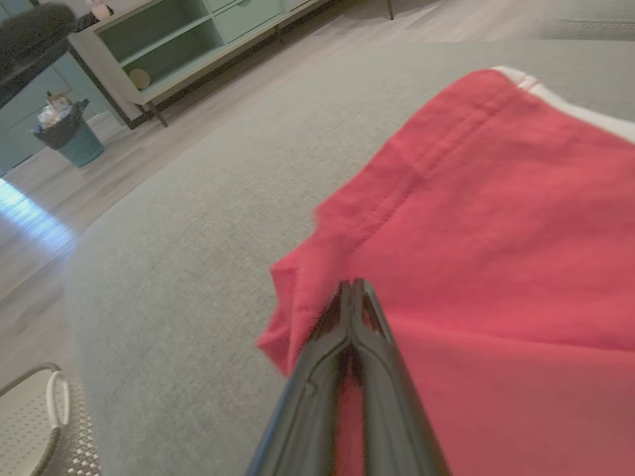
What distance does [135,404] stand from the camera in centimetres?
18.2

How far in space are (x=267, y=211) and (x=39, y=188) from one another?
8.011 ft

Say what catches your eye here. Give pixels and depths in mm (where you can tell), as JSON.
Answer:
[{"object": "small bin", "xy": [67, 131], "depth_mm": 1849}, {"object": "garment", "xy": [552, 231]}]

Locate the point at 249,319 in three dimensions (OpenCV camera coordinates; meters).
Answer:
(-0.036, 0.044, 0.175)

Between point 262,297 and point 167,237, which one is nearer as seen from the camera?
point 262,297

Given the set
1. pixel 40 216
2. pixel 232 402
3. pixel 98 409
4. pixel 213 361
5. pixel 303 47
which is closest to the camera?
pixel 232 402

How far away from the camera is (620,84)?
182 millimetres

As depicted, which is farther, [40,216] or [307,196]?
[40,216]

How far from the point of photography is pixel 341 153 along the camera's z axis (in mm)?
244

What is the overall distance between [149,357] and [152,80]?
2076 millimetres

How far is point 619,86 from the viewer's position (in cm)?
18.1

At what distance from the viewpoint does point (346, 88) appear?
1.118ft

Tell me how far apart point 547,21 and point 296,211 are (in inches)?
18.40

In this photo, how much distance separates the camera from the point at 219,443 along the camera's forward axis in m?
0.139

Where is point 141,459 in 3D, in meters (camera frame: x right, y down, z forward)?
(-0.086, 0.109, 0.157)

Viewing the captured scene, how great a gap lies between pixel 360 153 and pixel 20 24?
0.175 metres

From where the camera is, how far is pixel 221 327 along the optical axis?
0.594ft

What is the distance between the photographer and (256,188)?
262mm
